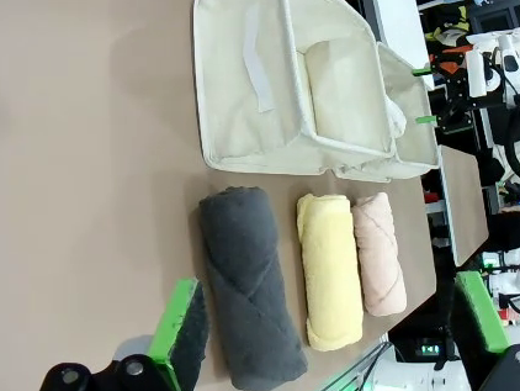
Prompt: Camera-to-yellow towel seen at x=325, y=226 range? No need to be exact.
Response: 59 cm.

Prompt: how long the yellow towel seen at x=325, y=226 in real life
No need to be exact.
Response: 21 cm.

Prompt: What does the yellow towel seen at x=325, y=226 measure across? No need to be exact.
Response: 8 cm.

Prompt: What's the distance between the dark grey towel seen at x=263, y=347 and the yellow towel seen at x=325, y=226? No need to be exact.
Response: 22 cm.

